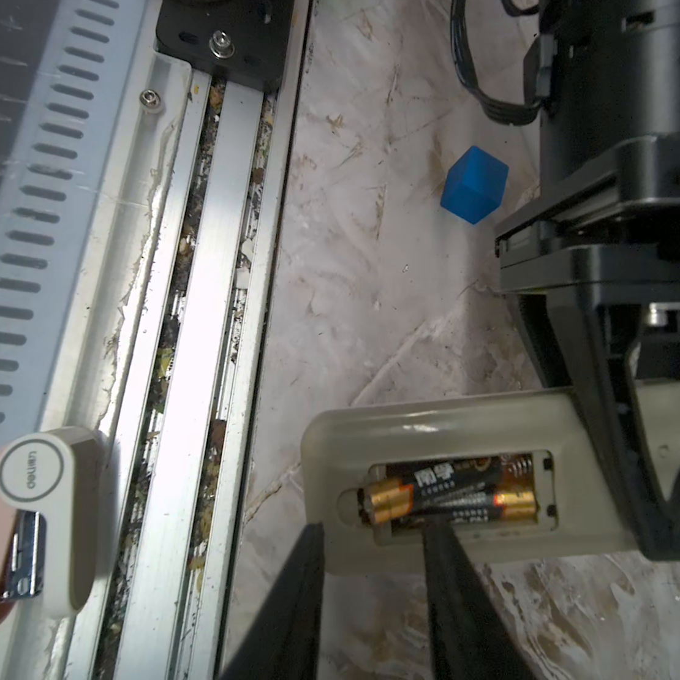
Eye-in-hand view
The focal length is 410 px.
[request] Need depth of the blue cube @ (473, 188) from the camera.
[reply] 26 cm.
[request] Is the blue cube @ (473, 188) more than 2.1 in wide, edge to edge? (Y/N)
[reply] N.
